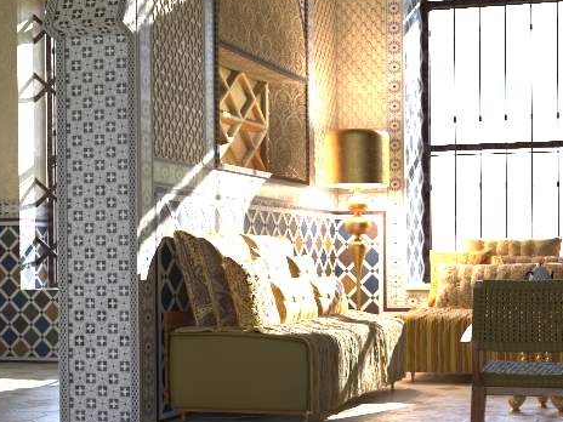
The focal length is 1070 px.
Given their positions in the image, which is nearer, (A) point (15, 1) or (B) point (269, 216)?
(B) point (269, 216)

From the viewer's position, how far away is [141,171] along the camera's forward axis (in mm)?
8724

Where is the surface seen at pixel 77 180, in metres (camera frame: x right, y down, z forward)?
(-1.60, -0.24, 8.80)

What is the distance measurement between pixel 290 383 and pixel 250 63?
3.87 m

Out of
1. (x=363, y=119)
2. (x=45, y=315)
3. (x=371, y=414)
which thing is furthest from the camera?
(x=45, y=315)

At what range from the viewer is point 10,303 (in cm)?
1491

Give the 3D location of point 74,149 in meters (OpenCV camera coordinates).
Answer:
(-1.62, -0.48, 8.82)

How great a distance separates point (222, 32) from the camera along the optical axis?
33.5ft

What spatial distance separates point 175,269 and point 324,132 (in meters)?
4.17

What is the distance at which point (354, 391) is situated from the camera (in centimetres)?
934

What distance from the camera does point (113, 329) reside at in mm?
8632

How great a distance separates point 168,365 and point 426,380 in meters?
3.82

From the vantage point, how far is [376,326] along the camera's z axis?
10.1m

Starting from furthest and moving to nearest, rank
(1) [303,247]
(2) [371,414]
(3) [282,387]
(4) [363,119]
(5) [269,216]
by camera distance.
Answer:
(4) [363,119] > (1) [303,247] > (5) [269,216] > (2) [371,414] > (3) [282,387]

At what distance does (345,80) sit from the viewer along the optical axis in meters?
13.3

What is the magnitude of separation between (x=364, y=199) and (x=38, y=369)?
479cm

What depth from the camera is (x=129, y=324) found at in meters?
8.58

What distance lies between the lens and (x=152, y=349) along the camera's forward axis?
8791mm

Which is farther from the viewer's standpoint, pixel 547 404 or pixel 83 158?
pixel 547 404

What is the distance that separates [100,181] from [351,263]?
5.07m

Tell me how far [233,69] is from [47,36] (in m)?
5.27

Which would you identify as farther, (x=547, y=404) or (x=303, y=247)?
(x=303, y=247)

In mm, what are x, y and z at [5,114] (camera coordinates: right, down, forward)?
(-3649, -1269, 15043)
